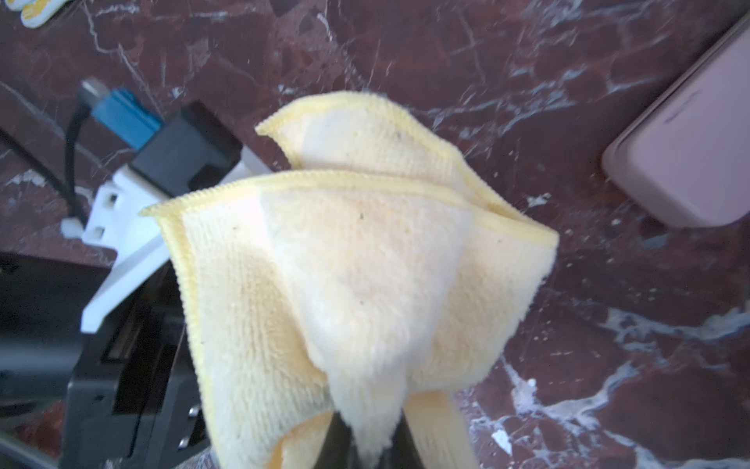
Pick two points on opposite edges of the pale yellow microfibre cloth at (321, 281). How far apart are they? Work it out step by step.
Real span ≈ 12.3 cm
Endpoints: (179, 281), (541, 281)
Span in the image = 541 - 179 = 362 px
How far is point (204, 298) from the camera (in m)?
0.087
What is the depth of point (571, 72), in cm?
19.5
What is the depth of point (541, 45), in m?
0.200
